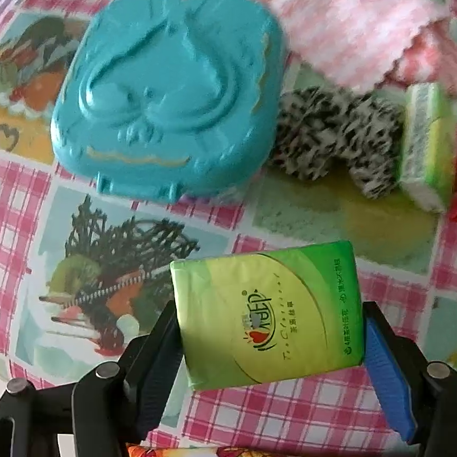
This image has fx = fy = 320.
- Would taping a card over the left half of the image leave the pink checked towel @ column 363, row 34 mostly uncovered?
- Yes
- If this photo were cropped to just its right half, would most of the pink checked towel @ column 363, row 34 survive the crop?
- Yes
